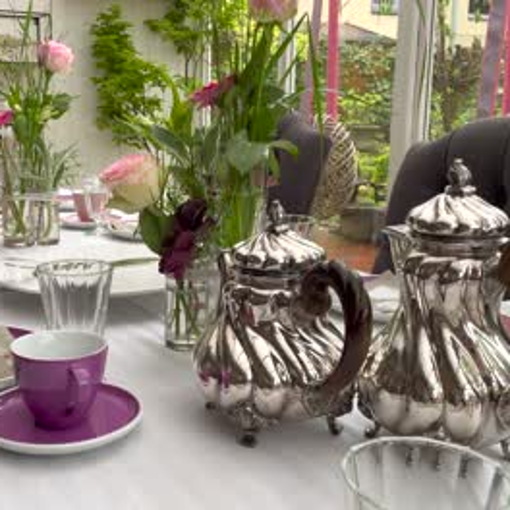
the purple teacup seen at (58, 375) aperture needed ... 8.6cm
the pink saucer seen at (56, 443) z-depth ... 98.4cm
